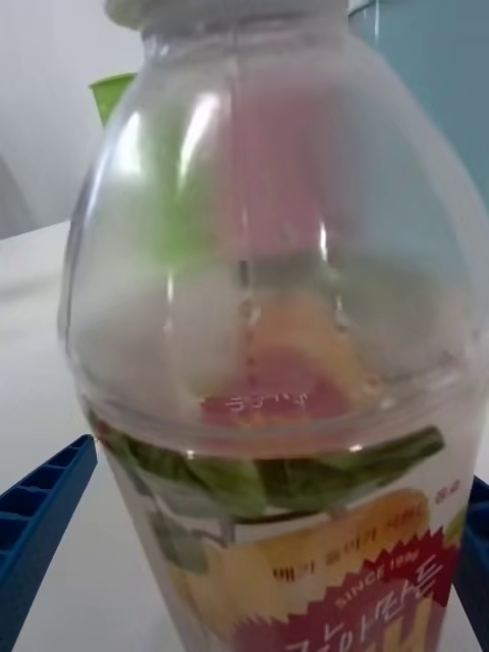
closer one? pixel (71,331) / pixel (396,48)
Pixel (396,48) is the nearer one.
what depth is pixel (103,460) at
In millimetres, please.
The camera is 232 mm from pixel (103,460).
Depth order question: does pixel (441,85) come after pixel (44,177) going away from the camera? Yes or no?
no
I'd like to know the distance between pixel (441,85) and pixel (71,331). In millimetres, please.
About 347 mm apart.
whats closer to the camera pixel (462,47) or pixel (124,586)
Should be pixel (124,586).
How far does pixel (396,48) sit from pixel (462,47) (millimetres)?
~35 mm
